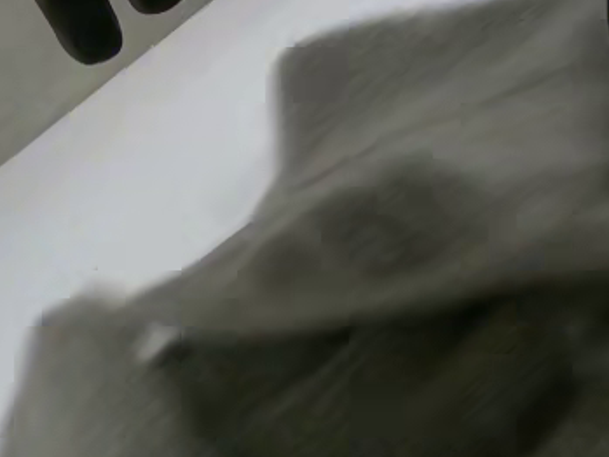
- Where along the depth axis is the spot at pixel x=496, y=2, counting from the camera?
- 0.350 m
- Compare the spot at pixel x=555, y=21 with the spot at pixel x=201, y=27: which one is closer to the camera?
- the spot at pixel x=555, y=21
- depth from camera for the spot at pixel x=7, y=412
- 0.314 m
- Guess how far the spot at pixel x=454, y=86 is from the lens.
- 0.272 m
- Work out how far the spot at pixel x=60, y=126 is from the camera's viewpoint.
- 0.644 m
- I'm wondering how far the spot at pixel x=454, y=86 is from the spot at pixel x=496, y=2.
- 0.108 m
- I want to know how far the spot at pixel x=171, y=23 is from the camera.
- 0.693 m
